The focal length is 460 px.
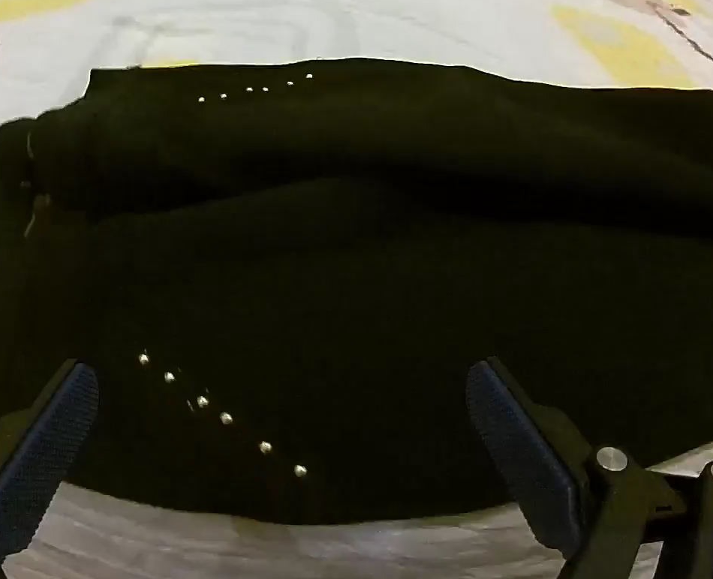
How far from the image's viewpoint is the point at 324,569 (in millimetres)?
149

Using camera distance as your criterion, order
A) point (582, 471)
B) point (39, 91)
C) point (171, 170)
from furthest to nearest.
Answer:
1. point (39, 91)
2. point (171, 170)
3. point (582, 471)

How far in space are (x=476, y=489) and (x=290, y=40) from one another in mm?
349

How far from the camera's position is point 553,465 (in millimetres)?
77

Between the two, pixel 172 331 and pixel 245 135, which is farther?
pixel 245 135

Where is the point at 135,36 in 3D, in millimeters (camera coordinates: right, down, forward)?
(-199, -233, 341)

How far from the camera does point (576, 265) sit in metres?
0.226

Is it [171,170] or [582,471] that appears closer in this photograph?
[582,471]

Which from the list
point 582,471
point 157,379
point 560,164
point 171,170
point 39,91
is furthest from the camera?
point 39,91

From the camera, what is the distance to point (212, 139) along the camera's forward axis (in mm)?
218

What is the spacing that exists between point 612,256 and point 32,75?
1.548 feet

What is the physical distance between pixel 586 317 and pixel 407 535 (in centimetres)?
13.2

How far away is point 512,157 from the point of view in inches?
9.16

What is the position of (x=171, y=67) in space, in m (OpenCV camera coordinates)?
(-0.136, -0.166, 0.295)

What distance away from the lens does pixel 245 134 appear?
0.220m

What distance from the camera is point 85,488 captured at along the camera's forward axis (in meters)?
0.148

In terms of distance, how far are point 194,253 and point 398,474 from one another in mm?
128

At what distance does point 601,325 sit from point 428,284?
0.310 feet

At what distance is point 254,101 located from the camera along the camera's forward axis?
0.258 metres

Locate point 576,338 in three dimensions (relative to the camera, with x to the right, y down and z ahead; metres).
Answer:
(0.107, 0.026, 0.203)

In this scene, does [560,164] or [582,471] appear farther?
[560,164]

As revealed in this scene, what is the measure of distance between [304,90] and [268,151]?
8.7 centimetres

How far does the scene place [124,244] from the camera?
0.628 feet
